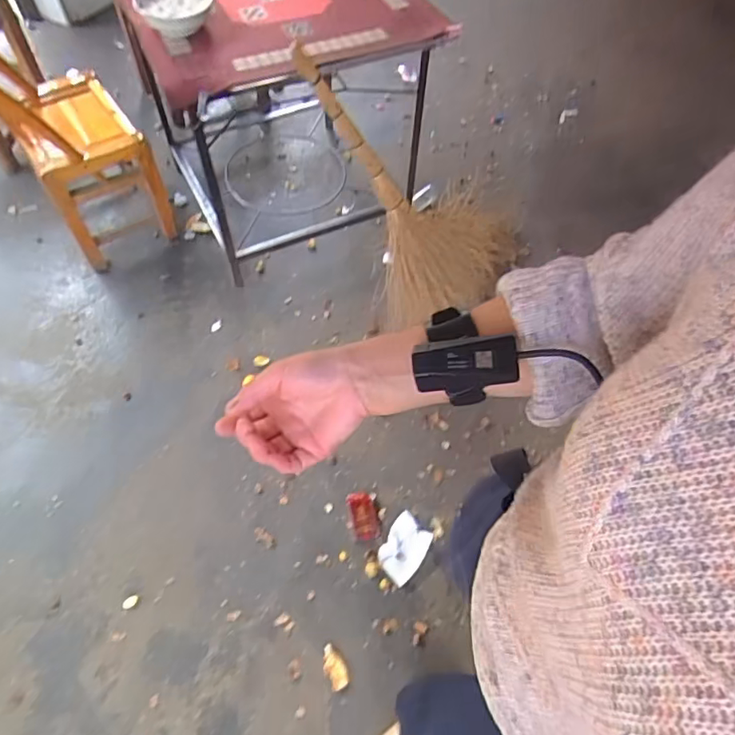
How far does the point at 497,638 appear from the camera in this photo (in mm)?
361

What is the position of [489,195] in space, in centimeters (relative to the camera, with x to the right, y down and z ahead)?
(40.8, -57.6, 185.3)

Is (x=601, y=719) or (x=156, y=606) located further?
(x=156, y=606)

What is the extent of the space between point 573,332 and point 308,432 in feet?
0.697

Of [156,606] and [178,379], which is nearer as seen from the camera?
[156,606]

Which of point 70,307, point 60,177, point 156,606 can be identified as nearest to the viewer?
point 156,606

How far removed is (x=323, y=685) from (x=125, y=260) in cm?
139.5

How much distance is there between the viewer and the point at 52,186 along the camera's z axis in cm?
147.8

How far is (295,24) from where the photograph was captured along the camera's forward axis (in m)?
1.350

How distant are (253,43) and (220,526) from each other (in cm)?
112.1

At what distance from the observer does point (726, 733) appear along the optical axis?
0.566 feet

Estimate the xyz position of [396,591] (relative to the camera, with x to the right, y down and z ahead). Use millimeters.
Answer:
(65, 501, 1219)

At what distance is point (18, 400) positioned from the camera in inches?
56.72

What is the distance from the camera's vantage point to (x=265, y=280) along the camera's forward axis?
5.556 ft

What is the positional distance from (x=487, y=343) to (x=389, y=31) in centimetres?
122.1

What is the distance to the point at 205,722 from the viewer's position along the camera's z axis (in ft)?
3.563

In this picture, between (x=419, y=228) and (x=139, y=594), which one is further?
(x=419, y=228)

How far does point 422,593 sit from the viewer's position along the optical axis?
121.6cm

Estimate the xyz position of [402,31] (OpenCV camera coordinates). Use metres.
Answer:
(0.082, -0.786, 1.306)

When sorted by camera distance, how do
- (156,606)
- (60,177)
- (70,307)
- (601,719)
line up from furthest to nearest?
(70,307)
(60,177)
(156,606)
(601,719)

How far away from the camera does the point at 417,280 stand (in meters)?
1.557

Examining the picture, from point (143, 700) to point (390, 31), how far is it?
1.558 meters

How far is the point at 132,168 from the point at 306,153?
2.082 feet
